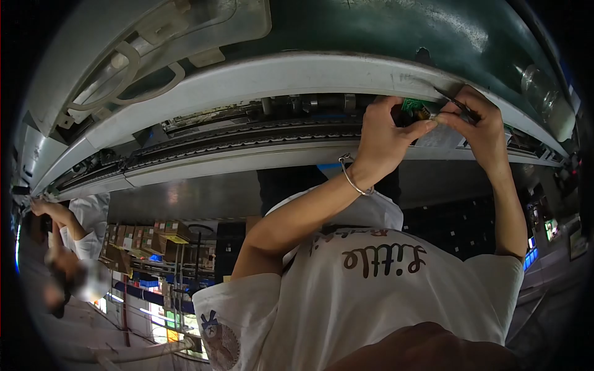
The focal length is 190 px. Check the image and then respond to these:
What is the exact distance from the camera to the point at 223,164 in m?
0.276

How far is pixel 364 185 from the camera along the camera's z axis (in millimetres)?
197

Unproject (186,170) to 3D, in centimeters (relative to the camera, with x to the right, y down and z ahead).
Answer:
(-19.0, -3.8, 27.0)

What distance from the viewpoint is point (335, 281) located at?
7.23 inches

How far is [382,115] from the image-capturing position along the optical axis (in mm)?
180

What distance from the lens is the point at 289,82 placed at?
0.156 metres

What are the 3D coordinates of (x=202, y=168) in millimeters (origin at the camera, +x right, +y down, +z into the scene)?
(-158, -39, 271)

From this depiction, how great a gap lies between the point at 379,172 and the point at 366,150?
2.7cm

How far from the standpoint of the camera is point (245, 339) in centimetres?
14.1

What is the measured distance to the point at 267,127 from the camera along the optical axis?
256 mm

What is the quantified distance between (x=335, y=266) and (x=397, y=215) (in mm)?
285

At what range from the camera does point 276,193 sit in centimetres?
46.3

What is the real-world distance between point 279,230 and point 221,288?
0.350 ft

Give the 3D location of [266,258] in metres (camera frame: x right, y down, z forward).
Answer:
(-0.049, 0.090, 0.250)

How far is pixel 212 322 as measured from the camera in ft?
0.532
